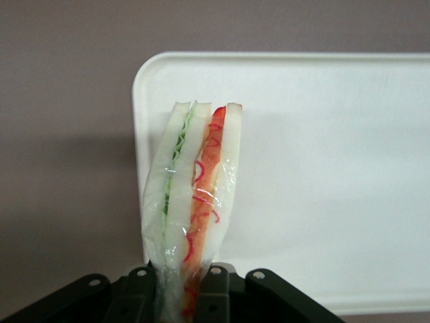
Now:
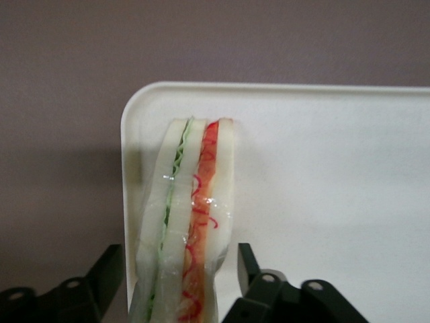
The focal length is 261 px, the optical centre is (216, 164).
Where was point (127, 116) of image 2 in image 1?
[137, 85]
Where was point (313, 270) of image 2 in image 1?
[300, 212]
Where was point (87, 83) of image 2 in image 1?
[98, 55]
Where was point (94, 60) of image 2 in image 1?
[104, 34]
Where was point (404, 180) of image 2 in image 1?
[373, 134]
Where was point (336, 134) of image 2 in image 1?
[318, 96]
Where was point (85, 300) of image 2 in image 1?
on the gripper
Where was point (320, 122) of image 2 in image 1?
[304, 86]
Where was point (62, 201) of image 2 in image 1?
[82, 163]
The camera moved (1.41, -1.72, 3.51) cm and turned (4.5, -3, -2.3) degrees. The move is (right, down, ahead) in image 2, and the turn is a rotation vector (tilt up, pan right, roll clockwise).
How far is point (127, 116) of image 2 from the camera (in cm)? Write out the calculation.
Match in image 1: (137, 85)
Lens distortion: small
Without the rotation = (137, 85) rotated by (-4.5, 3, 2.3) degrees = (156, 105)
Parallax in x = 156 - 127 = 29 px
Pixels from centre = 156 - 216 = -60 px
Depth = (focal length · move right - pixels from centre · move ahead) / parallax = (261 · 1.41 - (-60) · 3.51) / 29 = (368.01 - (-210.6)) / 29 = 578.61 / 29 = 20.0 cm
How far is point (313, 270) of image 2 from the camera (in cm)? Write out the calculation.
Match in image 1: (300, 212)
Lens distortion: small
Without the rotation = (300, 212) rotated by (-4.5, 3, 2.3) degrees = (315, 238)
Parallax in y = 238 - 270 = -32 px
Pixels from centre = 238 - 164 = 74 px
Depth = (focal length · move down - pixels from centre · move ahead) / parallax = (261 · (-1.72) - 74 · 3.51) / (-32) = (-448.92 - 259.74) / (-32) = -708.66 / (-32) = 22.1 cm
